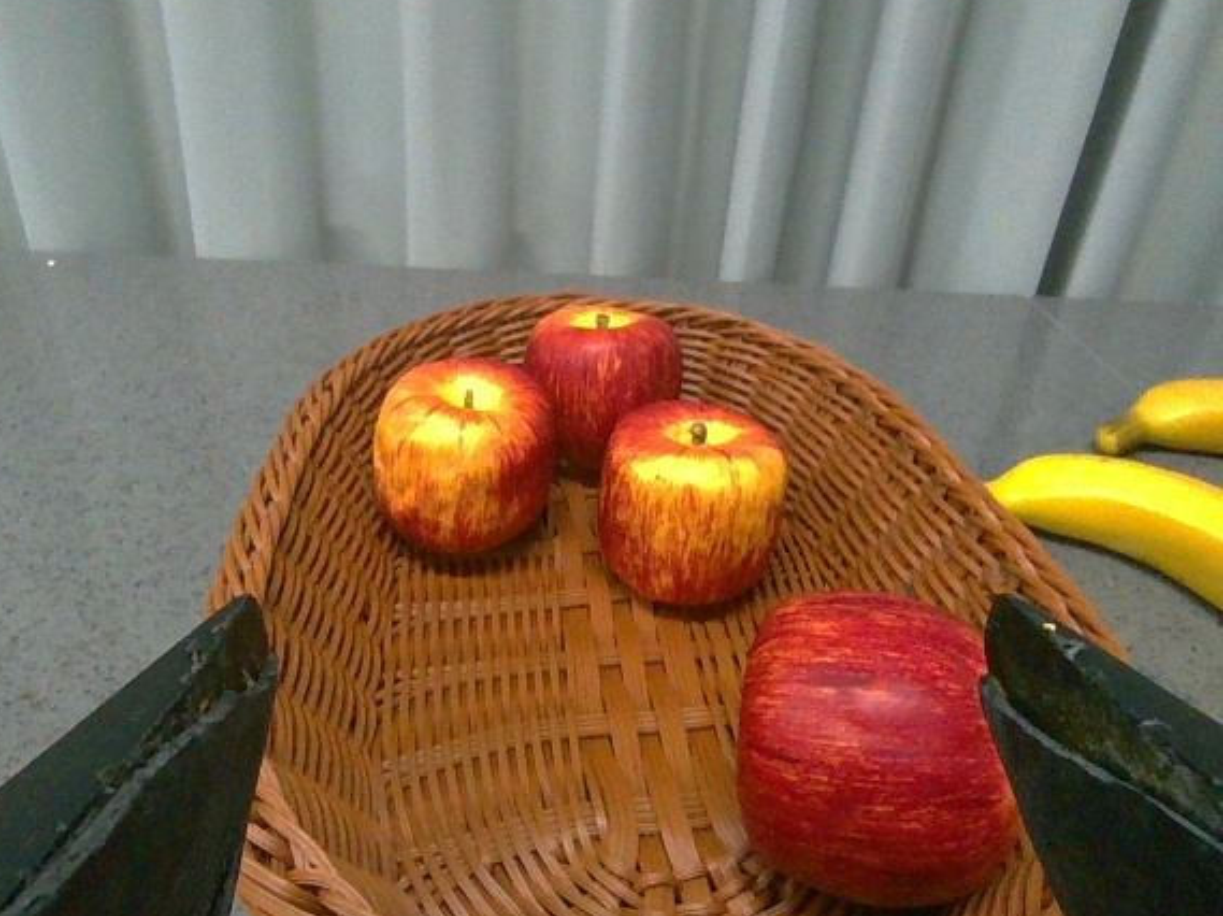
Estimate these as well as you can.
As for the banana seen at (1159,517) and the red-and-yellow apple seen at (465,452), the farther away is the banana.
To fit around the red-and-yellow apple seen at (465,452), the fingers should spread 65 mm.
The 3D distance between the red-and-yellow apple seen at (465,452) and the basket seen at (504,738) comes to 93 mm.
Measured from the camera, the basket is 256 mm away.
